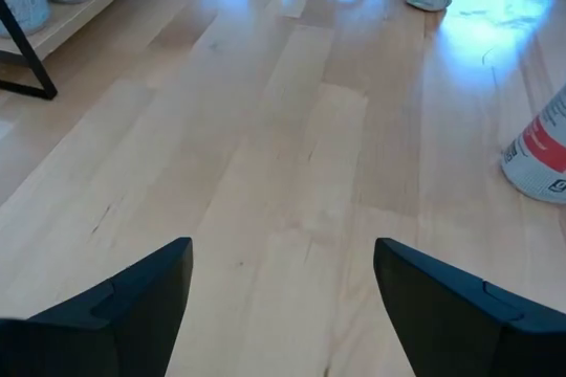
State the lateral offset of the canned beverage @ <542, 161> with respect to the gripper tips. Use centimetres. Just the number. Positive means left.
-18.2
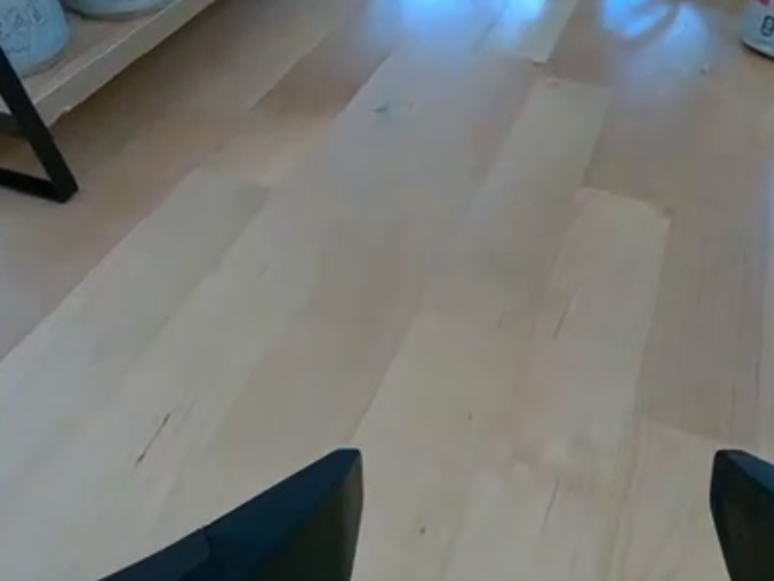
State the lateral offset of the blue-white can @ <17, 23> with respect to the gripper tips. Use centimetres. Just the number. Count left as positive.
+20.0
